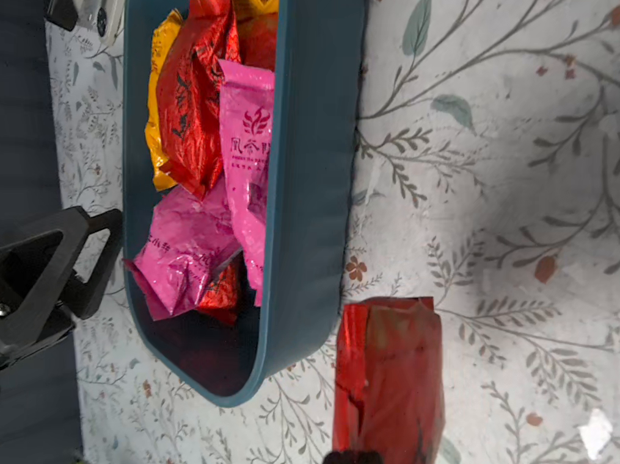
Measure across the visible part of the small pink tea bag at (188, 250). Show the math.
Actual span ≈ 4.6 cm
Endpoints: (152, 223), (219, 273)
Apparent span = √((219 − 152)² + (273 − 223)²) = 84 px
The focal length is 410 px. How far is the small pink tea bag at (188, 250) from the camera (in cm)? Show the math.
Distance = focal length × actual span ÷ apparent span = 410 × 4.6 ÷ 84 = 22.5 cm
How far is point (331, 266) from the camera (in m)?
0.228
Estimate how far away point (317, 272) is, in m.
0.216
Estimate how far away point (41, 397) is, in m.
0.604
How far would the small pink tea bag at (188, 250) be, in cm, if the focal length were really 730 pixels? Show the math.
Distance = focal length × actual span ÷ apparent span = 730 × 4.6 ÷ 84 = 40.0 cm
